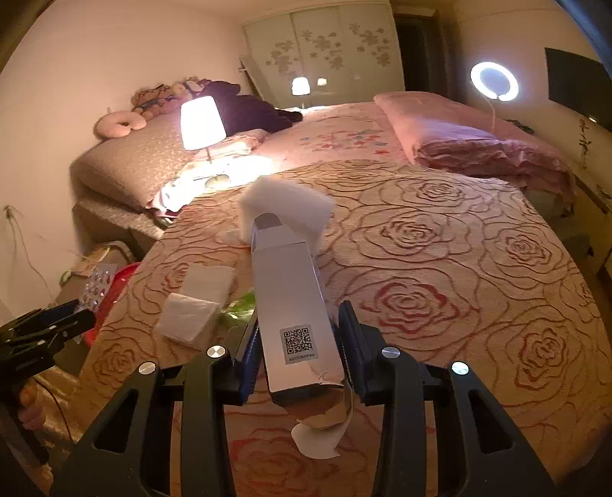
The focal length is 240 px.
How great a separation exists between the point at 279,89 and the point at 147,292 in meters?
3.68

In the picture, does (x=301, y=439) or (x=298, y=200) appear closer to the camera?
(x=301, y=439)

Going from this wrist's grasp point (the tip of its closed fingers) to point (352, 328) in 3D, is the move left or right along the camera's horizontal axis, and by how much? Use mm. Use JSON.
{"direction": "right", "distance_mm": 19}

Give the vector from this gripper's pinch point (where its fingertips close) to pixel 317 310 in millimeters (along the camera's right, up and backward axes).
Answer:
(4, 11, 30)

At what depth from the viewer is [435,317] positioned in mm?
162

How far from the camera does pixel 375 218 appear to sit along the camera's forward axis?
0.882ft

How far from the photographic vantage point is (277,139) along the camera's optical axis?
3.975ft

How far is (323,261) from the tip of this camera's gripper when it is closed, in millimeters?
107

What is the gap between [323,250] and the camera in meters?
0.24

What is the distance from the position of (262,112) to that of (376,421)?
65.12 inches

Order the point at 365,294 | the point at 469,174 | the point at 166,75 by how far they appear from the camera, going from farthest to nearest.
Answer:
1. the point at 166,75
2. the point at 469,174
3. the point at 365,294

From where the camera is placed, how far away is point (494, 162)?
1.743ft

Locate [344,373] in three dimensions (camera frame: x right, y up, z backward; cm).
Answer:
(1.5, -4.6, -8.0)

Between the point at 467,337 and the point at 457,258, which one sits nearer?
the point at 467,337

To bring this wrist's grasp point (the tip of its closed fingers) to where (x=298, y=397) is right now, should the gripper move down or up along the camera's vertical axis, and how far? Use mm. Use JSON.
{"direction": "down", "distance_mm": 18}

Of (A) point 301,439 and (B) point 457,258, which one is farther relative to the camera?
(B) point 457,258

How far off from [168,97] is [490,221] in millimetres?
1890

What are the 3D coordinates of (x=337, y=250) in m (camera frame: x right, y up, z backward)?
(0.033, 0.000, -0.238)

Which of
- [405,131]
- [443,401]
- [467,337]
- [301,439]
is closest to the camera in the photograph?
[443,401]

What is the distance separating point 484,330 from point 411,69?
4.09 m

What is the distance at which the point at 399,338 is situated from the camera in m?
0.16

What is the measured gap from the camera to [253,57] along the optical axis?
261.2cm

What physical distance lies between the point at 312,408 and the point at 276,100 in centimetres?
381.9

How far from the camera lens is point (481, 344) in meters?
0.13

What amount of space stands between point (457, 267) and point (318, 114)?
186.4cm

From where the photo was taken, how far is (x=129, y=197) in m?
0.81

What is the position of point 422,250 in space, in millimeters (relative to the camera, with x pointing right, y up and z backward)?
(119, 1, -218)
